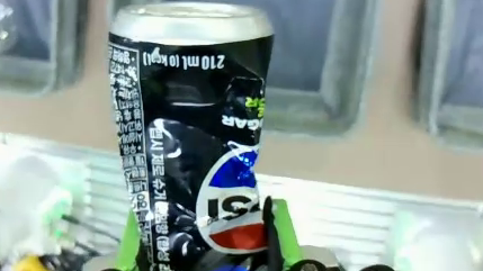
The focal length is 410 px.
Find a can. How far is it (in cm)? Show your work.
Location: (195, 147)
Endpoints: (123, 164), (254, 167)
Apparent span = √((254 − 123)² + (167 − 164)²) = 131 px
True span ≈ 3.7 cm
Depth = focal length × true span / apparent span = 410 × 3.7 / 131 = 11.6 cm
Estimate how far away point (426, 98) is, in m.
0.42
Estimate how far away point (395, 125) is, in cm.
49.1
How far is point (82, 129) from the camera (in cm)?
58.5
